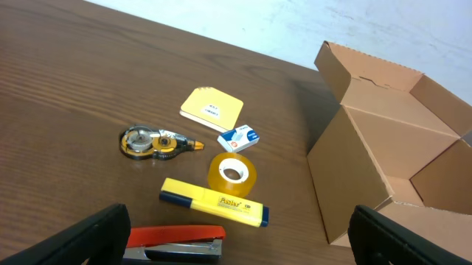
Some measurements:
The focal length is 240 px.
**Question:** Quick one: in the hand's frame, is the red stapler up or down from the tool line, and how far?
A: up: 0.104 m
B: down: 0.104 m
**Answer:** B: down: 0.104 m

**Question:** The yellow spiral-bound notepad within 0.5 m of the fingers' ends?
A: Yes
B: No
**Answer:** A: Yes

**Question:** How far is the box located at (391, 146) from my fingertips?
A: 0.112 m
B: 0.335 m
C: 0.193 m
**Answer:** B: 0.335 m

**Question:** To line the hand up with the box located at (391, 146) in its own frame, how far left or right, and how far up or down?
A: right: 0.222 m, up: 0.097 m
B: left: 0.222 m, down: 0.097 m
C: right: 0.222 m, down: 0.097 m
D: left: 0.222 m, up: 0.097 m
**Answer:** C: right: 0.222 m, down: 0.097 m

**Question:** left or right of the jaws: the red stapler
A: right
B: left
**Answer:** B: left

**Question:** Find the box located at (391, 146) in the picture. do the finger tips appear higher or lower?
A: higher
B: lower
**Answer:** B: lower

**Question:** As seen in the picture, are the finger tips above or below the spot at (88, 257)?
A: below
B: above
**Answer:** B: above

